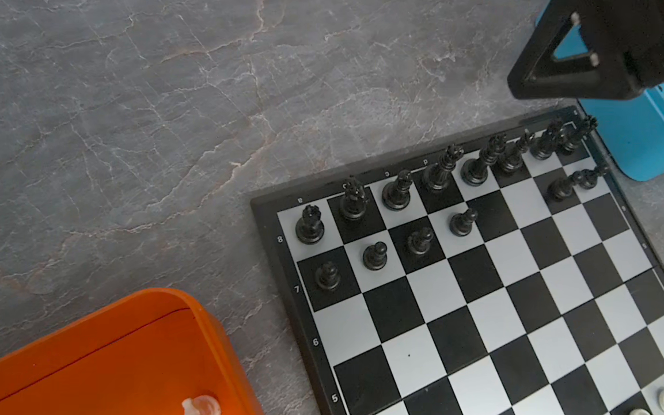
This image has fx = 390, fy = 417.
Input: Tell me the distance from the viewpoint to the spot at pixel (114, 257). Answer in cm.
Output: The spot at pixel (114, 257) sits about 25 cm away.
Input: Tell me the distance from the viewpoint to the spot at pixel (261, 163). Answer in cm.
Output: The spot at pixel (261, 163) sits about 29 cm away.
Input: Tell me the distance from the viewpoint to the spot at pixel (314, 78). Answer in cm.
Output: The spot at pixel (314, 78) sits about 32 cm away.
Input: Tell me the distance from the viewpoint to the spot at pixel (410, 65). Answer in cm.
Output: The spot at pixel (410, 65) sits about 33 cm away.
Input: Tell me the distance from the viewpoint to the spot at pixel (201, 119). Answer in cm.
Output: The spot at pixel (201, 119) sits about 29 cm away.
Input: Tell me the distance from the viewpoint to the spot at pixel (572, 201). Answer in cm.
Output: The spot at pixel (572, 201) sits about 28 cm away.
